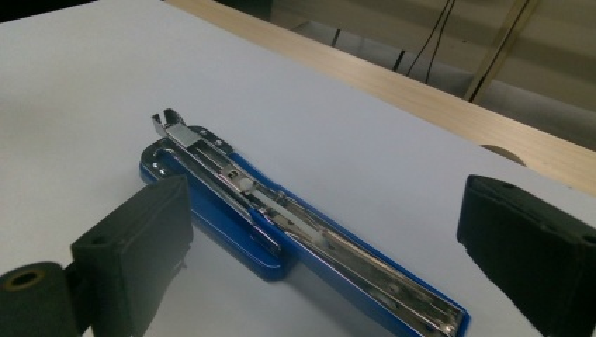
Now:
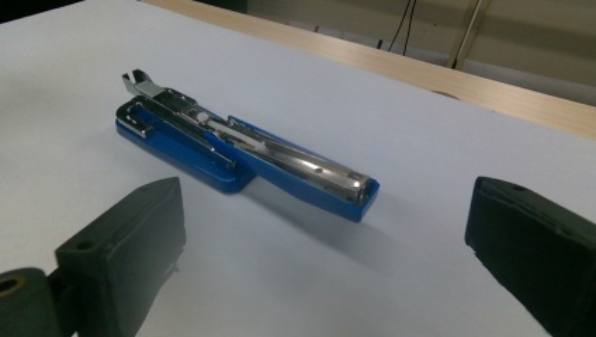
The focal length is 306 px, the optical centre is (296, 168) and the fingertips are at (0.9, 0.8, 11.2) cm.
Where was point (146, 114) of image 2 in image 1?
[176, 163]
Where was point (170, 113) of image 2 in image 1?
[208, 172]
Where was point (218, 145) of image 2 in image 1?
[265, 226]
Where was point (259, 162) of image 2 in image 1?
[318, 262]
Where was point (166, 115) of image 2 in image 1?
[201, 172]
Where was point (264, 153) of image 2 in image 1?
[324, 249]
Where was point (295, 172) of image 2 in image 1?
[360, 282]
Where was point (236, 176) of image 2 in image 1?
[282, 262]
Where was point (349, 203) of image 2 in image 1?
out of view
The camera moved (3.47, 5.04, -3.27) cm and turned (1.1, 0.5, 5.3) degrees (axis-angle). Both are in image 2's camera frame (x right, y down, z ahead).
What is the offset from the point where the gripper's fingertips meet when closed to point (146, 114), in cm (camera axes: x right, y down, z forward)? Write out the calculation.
In image 1: (176, 163)
Lens distortion: small
With the camera's turn undone = (176, 163) rotated by (-1.1, -0.5, -5.3) degrees = (173, 180)
Shift in y = 180 - 114 = 66 px
Pixels from centre = 180 - 168 = 12 px
Depth = (focal length * move down - pixels from centre * move ahead) / shift = (306 * 5.04 - 12 * (-3.27)) / 66 = (1542.24 - (-39.24)) / 66 = 1581.48 / 66 = 24.0 cm
Right of the camera = (x - centre x) * depth / focal length = (146 - 296) * 24.0 / 306 = -11.8 cm
Down from the camera = (y - centre y) * depth / focal length = (114 - 168) * 24.0 / 306 = -4.2 cm
From the fingertips = (right, down, depth) - fingertips = (-11.8, -4.2, 24.0) - (0.9, 0.8, 11.2) = (-12.7, -5.0, 12.8) cm
Between the fingers? no
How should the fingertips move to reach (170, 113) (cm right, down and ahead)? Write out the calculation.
In image 1: (208, 172)
Lens distortion: small
With the camera's turn undone = (208, 172) rotated by (-1.1, -0.5, -5.3) degrees = (206, 186)
Shift in y = 186 - 113 = 73 px
Pixels from centre = 186 - 168 = 18 px
Depth = (focal length * move down - pixels from centre * move ahead) / shift = (306 * 5.04 - 18 * (-3.27)) / 73 = (1542.24 - (-58.86)) / 73 = 1601.1 / 73 = 21.9 cm
Right of the camera = (x - centre x) * depth / focal length = (170 - 296) * 21.9 / 306 = -9.0 cm
Down from the camera = (y - centre y) * depth / focal length = (113 - 168) * 21.9 / 306 = -3.9 cm
From the fingertips = (right, down, depth) - fingertips = (-9.0, -3.9, 21.9) - (0.9, 0.8, 11.2) = (-9.9, -4.7, 10.7) cm
Between the fingers? no
